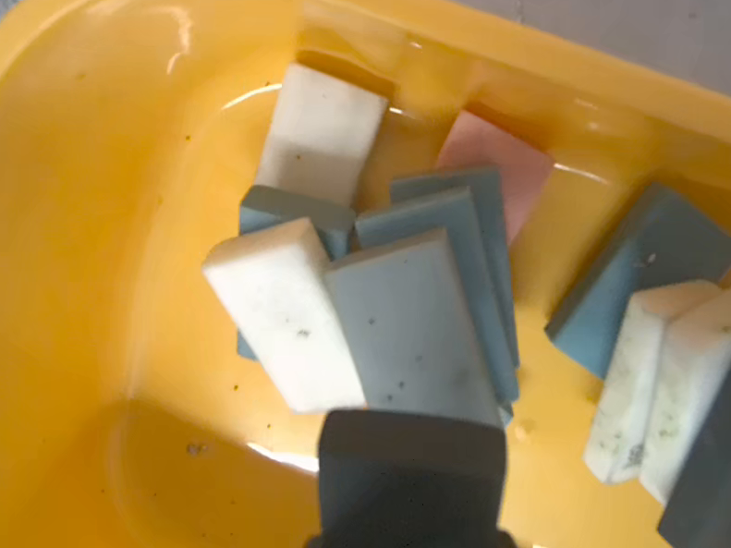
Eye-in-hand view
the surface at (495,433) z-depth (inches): 3.4
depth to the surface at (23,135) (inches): 4.4
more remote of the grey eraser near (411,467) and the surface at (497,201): surface at (497,201)
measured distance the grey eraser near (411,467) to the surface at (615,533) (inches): 4.5
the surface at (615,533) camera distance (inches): 6.6
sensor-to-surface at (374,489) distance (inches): 3.3
